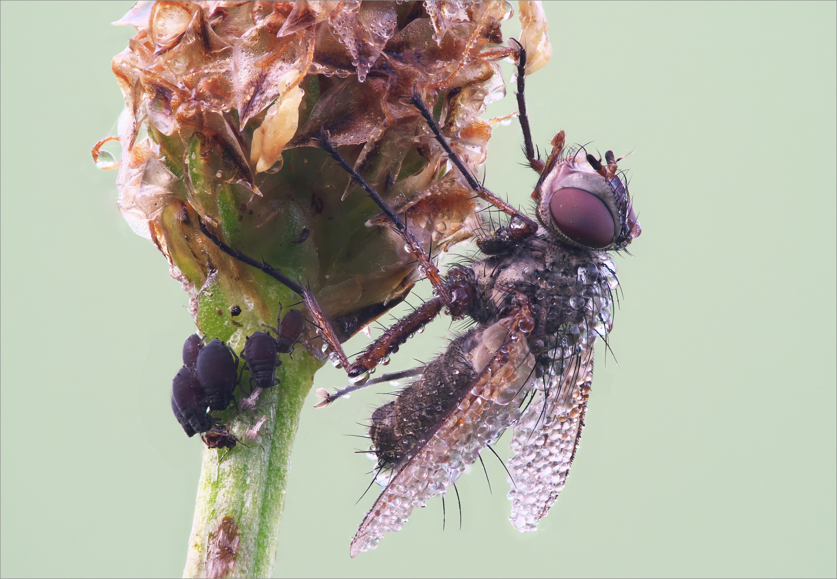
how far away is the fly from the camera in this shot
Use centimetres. ~2.0 centimeters.
